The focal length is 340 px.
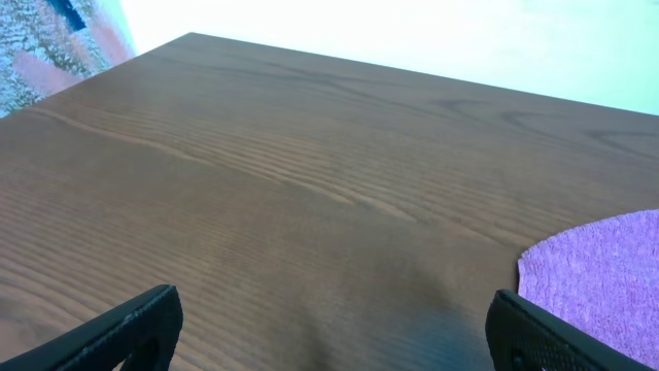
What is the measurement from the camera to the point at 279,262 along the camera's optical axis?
0.906 feet

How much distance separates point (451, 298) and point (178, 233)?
23.5cm

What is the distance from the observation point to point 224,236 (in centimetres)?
29.3

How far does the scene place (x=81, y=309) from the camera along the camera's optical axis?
0.783ft

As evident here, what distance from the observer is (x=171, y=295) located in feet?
0.301

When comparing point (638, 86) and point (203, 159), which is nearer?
point (203, 159)

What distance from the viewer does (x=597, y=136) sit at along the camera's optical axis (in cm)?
44.2

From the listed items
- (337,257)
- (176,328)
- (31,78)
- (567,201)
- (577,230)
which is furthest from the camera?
(31,78)

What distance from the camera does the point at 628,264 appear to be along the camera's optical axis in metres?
0.282

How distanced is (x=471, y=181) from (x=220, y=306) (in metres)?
0.276

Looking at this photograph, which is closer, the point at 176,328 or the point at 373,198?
the point at 176,328

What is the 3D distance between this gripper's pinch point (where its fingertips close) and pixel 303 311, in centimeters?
16.1

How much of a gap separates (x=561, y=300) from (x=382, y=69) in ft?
1.456

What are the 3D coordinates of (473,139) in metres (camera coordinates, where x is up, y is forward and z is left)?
(0.059, 0.424, -0.179)

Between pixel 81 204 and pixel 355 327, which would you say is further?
pixel 81 204

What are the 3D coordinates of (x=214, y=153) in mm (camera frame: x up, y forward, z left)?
(38, 384, 135)

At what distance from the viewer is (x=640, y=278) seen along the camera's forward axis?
0.893ft

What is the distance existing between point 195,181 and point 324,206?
0.139 meters

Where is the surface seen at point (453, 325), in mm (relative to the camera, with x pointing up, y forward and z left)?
(-100, 240, -88)

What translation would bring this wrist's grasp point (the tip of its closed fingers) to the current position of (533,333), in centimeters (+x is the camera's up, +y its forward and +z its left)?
(0.1, -2.1, -4.6)

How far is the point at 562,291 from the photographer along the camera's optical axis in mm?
264

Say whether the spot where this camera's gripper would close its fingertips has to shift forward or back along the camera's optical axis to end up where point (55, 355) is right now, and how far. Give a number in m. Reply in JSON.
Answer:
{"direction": "back", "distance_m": 0.038}

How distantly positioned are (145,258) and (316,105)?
0.975ft

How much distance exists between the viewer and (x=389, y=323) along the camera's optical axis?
0.240 m

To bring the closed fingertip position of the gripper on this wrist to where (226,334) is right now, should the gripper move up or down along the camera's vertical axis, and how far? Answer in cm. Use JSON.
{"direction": "down", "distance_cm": 6.9}

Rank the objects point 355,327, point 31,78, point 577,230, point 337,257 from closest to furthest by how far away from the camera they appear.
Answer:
1. point 355,327
2. point 337,257
3. point 577,230
4. point 31,78

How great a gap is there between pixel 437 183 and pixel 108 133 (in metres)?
0.394
